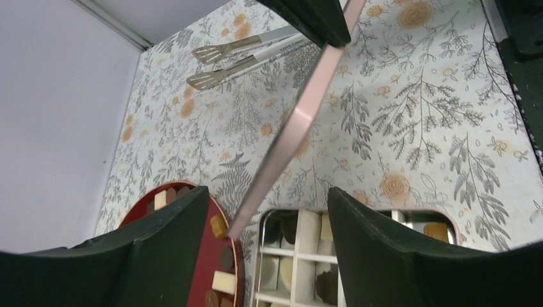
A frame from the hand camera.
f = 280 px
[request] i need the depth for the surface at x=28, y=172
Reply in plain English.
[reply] The surface at x=28, y=172 is at a depth of 515 millimetres.
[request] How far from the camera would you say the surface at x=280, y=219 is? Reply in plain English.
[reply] Relative to the camera, the surface at x=280, y=219 sits at a depth of 300 millimetres.
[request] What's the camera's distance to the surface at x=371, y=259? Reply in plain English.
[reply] From the viewpoint of this photo, the surface at x=371, y=259 is 85 millimetres away.
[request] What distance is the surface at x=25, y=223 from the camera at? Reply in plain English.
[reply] From where the picture was taken, the surface at x=25, y=223 is about 497 millimetres away.
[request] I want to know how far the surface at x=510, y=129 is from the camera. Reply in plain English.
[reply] Looking through the camera, the surface at x=510, y=129 is about 248 millimetres away.
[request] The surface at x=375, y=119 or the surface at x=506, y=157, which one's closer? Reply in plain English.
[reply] Of the surface at x=506, y=157 and the surface at x=375, y=119, the one in front from the camera's view is the surface at x=506, y=157.
